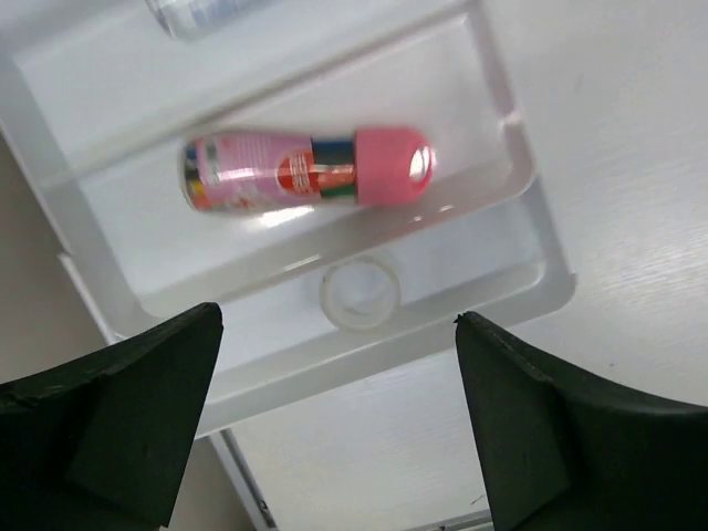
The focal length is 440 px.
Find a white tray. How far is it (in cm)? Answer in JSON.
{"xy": [144, 259], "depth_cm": 29.4}
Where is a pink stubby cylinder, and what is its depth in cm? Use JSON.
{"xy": [382, 166], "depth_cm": 22.9}
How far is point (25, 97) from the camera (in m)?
0.269
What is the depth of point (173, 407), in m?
0.114
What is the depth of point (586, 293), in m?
0.286
